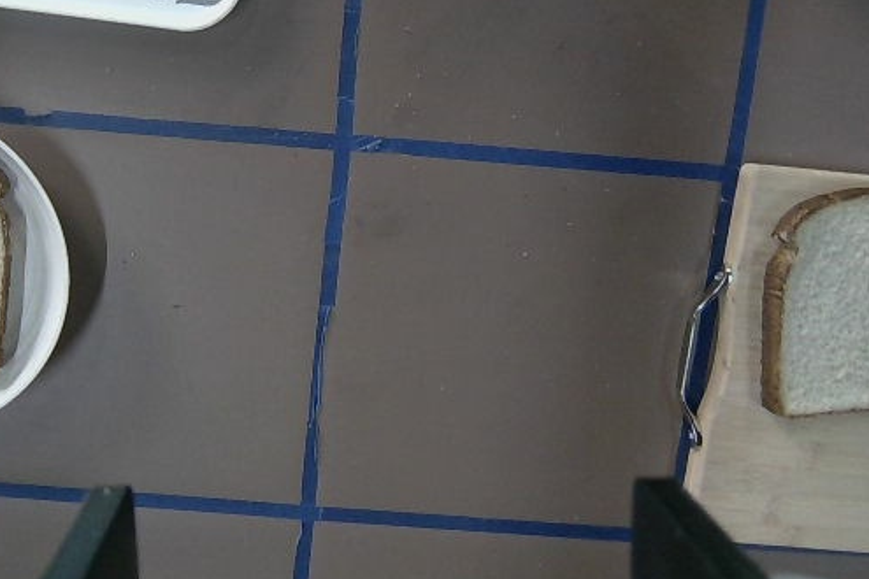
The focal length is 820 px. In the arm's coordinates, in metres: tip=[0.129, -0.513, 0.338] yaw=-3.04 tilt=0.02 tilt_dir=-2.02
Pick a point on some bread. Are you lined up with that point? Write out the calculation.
Bread: pixel (818, 283)
Spot straight below the gripper: (333, 248)
Error right in the image ~ 0.285 m
Error up in the image ~ -0.023 m
Image right, in the arm's axes = (cos(yaw), sin(yaw)) = (cos(-3.04), sin(-3.04)) = (-0.995, -0.101)
Image up, in the arm's axes = (-sin(yaw), cos(yaw)) = (0.101, -0.995)
Move = error right * image right + error up * image up = 0.285 * (-0.995, -0.101) + (-0.023) * (0.101, -0.995) = (-0.286, -0.006) m
Goal = tip + move = (0.129, -0.513) + (-0.286, -0.006) = (-0.157, -0.519) m
Length of the move = sqrt((-0.286)**2 + (-0.006)**2) = 0.286 m
Lined up (within 0.02 m)? 0.286 >= 0.02, so no
